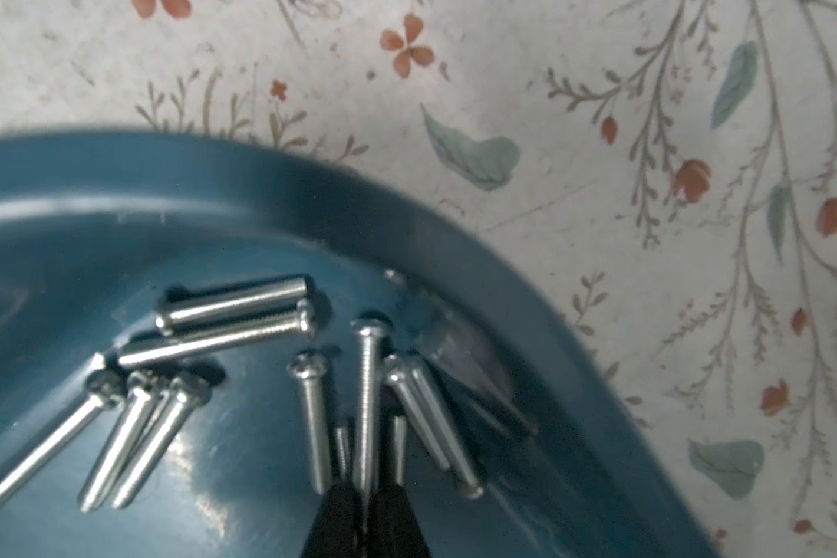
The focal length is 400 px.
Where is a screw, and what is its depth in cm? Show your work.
Location: (152, 351)
Edges: (119, 349), (314, 318)
Size in the image = sqrt((314 - 119)^2 + (349 - 318)^2) = 197 px
Actual size: about 4.2 cm
Depth = focal length * actual size / size in the image = 400 * 4.2 / 197 = 8.5 cm
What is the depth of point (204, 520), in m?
0.10
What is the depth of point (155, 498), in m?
0.10
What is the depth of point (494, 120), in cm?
10.0
